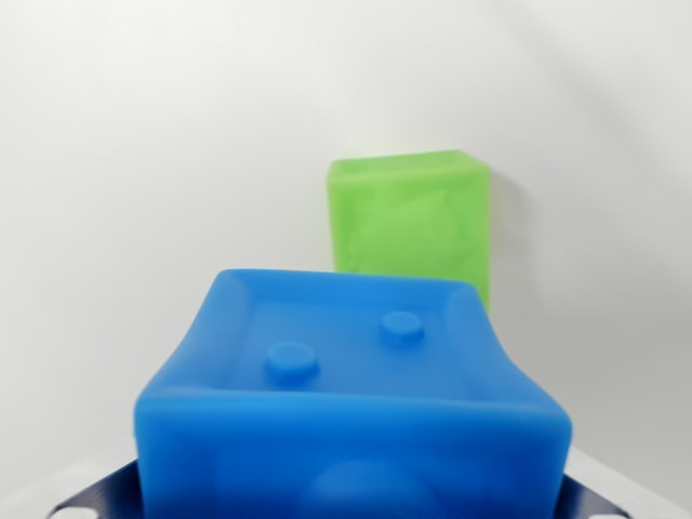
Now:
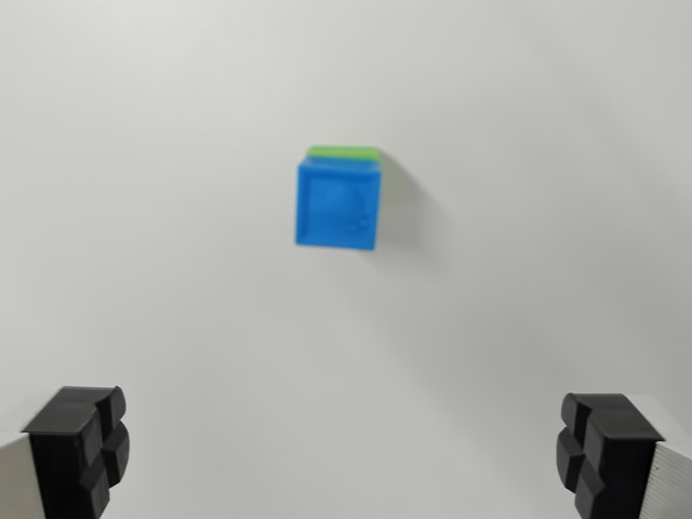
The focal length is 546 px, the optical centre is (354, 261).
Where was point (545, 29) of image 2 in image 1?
out of view
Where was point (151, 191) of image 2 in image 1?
[39, 276]
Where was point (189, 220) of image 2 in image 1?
[117, 320]
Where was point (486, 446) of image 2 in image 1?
out of view
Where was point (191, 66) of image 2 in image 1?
[81, 25]
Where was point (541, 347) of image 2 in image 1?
out of view
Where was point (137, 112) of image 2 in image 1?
out of view
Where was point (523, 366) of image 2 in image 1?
out of view
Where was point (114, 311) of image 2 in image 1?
[7, 488]
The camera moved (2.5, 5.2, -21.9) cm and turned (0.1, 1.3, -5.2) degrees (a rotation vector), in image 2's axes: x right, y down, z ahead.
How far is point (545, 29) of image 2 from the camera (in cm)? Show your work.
Same point in image 1: out of view, so can't triangulate
Depth by eye ≈ 42.4 cm
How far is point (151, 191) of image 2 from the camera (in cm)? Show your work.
Same point in image 1: (39, 276)
Lens distortion: small
Without the rotation = (39, 276) rotated by (-0.1, -1.3, 5.2) degrees = (22, 248)
Shift in x = 22 - 151 = -129 px
Pixels from centre = 22 - 354 = -332 px
Depth = (focal length * move right - pixels from centre * move ahead) / shift = (546 * 2.5 - (-332) * (-21.9)) / (-129) = (1365 - 7270.8) / (-129) = -5905.8 / (-129) = 45.8 cm
